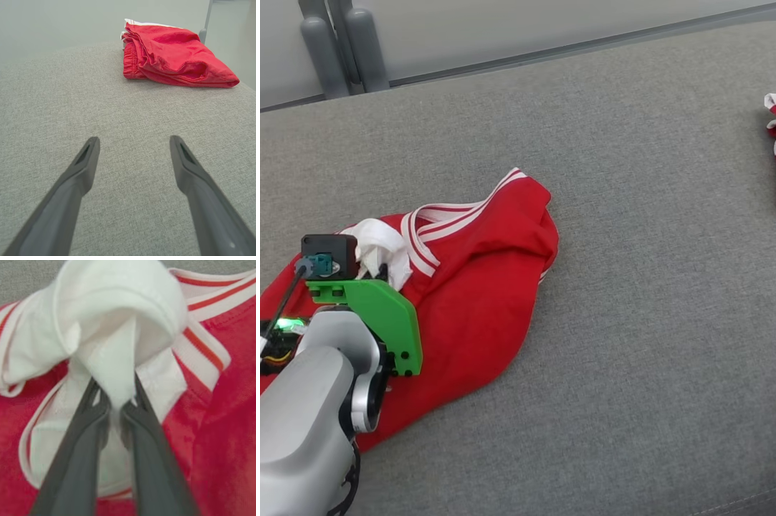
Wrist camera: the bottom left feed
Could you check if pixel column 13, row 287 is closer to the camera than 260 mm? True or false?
true

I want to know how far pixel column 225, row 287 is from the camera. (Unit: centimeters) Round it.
16 cm

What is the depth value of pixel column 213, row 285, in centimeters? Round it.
16 cm

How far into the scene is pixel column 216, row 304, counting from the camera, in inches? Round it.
6 in

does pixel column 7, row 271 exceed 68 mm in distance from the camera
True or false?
true

